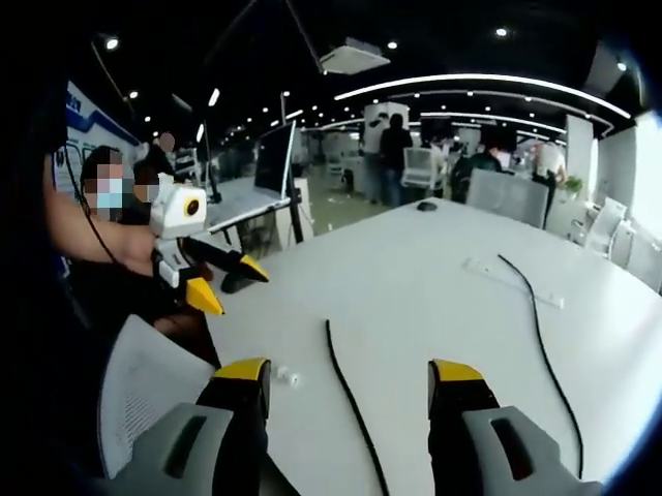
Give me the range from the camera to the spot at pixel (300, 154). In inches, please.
184.0 inches.

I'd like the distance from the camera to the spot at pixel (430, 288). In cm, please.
44.9 centimetres.

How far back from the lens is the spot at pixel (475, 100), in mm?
3049 millimetres.

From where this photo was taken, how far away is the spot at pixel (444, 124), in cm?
271.1 centimetres.

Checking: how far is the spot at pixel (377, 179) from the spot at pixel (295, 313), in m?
3.380 metres.

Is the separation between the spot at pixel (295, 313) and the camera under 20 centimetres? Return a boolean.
False

